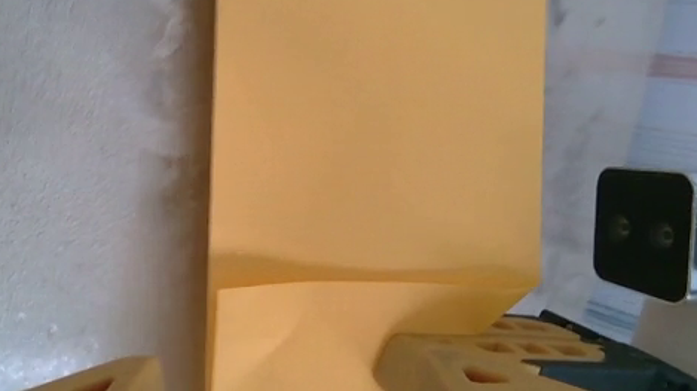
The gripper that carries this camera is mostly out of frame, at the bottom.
* **the paper near (x=381, y=49) distance (gripper tips) (mm):** 100
